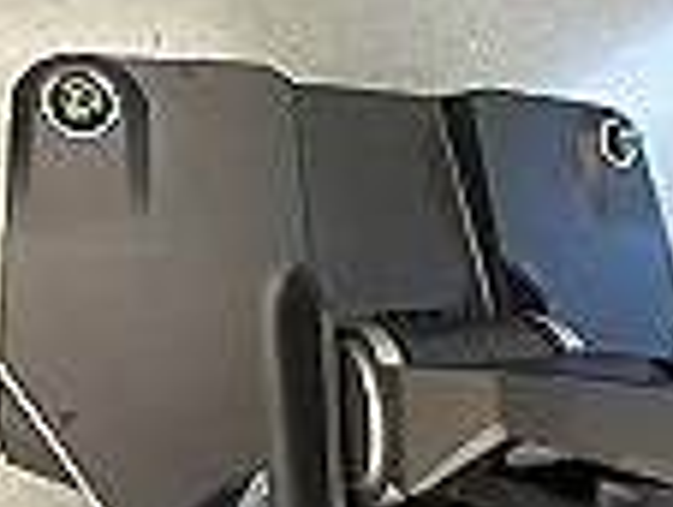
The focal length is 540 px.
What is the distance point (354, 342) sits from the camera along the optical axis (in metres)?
0.38

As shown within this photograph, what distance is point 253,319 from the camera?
16.42 inches

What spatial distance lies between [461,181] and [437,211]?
0.141 feet

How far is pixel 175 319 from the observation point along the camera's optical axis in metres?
0.41

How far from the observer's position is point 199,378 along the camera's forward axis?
39.8 centimetres

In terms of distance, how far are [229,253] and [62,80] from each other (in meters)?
0.18

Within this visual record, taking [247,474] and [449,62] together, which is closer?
[247,474]

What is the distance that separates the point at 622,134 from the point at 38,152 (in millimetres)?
565

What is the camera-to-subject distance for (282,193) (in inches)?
17.81

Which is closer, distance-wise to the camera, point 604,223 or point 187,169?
point 187,169

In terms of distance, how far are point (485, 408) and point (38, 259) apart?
32.1 cm

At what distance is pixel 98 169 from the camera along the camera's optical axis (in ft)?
1.36

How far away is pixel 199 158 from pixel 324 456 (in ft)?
0.82

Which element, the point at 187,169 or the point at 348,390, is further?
the point at 187,169

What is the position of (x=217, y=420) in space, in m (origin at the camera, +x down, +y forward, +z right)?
(0.122, 0.393, -0.087)

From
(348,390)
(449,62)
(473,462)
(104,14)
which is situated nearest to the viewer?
(473,462)

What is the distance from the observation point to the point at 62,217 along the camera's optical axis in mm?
400

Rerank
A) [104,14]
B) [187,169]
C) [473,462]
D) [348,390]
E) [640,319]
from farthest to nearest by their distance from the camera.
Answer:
[104,14] → [640,319] → [187,169] → [348,390] → [473,462]

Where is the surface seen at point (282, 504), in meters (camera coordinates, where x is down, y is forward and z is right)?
(0.180, 0.387, -0.039)

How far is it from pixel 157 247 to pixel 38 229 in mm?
83

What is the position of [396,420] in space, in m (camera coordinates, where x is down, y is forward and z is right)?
(0.107, 0.344, 0.038)

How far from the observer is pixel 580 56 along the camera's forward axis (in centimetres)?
100.5

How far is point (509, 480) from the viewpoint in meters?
0.32
